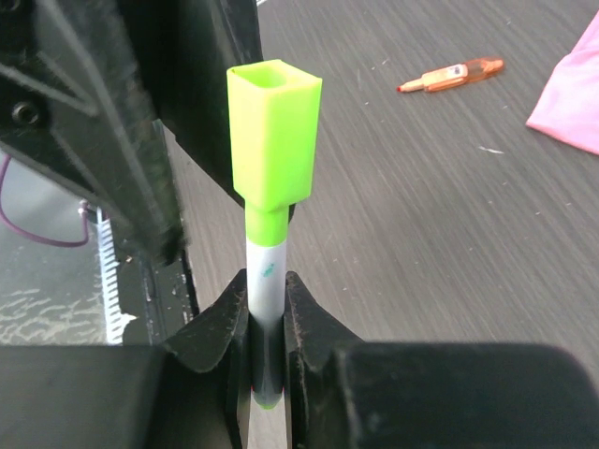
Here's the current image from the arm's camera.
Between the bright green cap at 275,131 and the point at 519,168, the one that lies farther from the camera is the point at 519,168.
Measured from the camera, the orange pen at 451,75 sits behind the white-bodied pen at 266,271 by 39 centimeters.
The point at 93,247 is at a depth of 58 centimeters.
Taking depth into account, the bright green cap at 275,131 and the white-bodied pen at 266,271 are 4 centimeters apart.
